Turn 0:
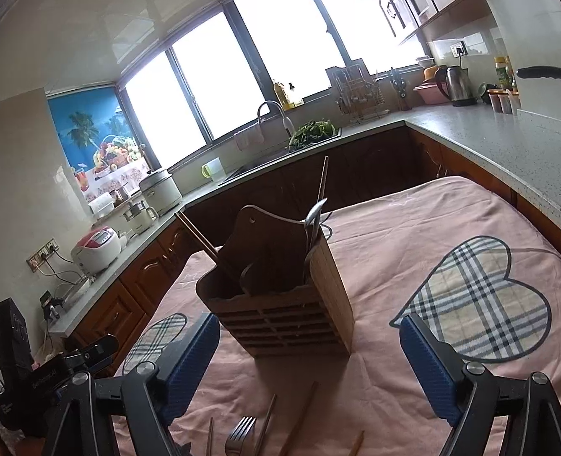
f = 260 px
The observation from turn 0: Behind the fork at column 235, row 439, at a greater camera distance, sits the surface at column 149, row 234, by 1.171 m.
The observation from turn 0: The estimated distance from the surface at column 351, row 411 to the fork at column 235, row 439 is 0.138 m.
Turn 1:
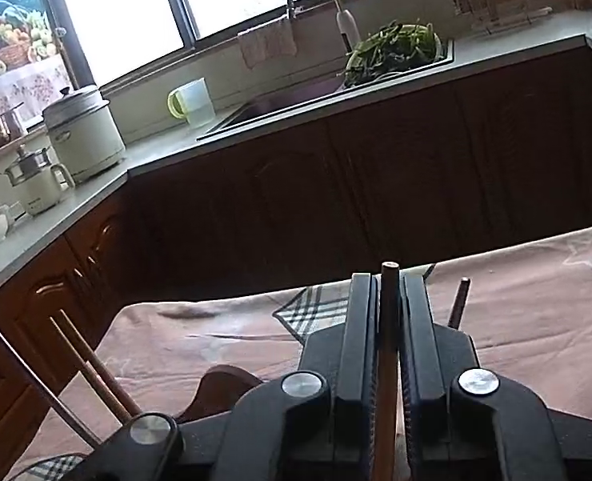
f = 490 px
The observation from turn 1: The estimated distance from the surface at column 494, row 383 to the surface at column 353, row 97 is 1.238 m.
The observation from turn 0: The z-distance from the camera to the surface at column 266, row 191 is 1.497 m.
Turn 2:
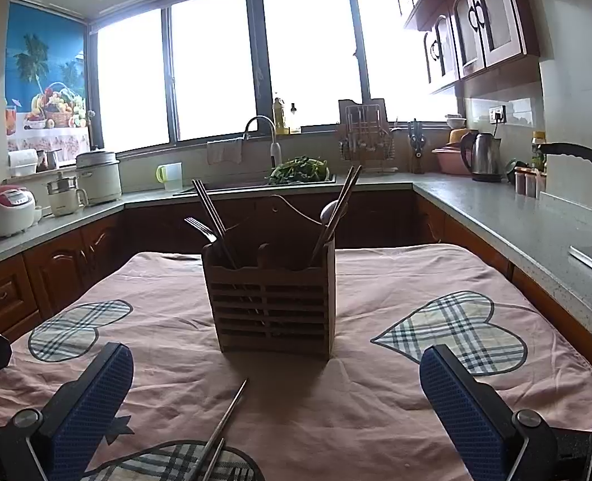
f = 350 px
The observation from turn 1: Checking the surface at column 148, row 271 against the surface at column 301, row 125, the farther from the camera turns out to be the surface at column 148, row 271.
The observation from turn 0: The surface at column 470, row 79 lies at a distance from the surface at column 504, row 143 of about 1.013 m.
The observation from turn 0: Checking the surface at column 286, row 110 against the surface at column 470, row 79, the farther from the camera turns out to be the surface at column 286, row 110.
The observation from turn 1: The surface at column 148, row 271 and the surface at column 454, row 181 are 1.024 m apart.
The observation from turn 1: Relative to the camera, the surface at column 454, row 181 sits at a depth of 1.276 m.
